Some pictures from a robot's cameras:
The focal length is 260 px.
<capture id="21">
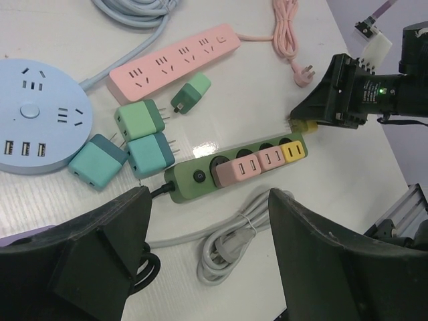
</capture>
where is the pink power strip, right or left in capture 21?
left

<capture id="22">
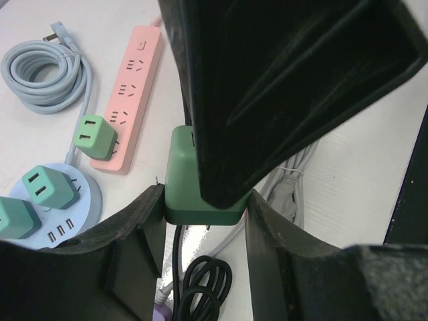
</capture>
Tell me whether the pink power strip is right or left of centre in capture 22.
left

